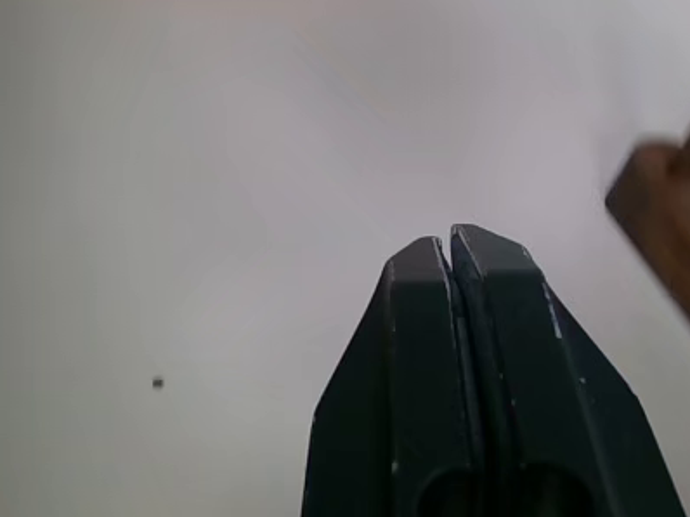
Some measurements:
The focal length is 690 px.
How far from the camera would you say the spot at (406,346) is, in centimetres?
around 6.8 centimetres
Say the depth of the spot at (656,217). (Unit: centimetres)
around 17.5 centimetres
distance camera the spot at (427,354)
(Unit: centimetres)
around 6.7 centimetres
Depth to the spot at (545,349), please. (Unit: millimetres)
around 67 millimetres
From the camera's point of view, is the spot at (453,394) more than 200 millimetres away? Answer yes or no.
no
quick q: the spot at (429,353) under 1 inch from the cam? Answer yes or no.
no
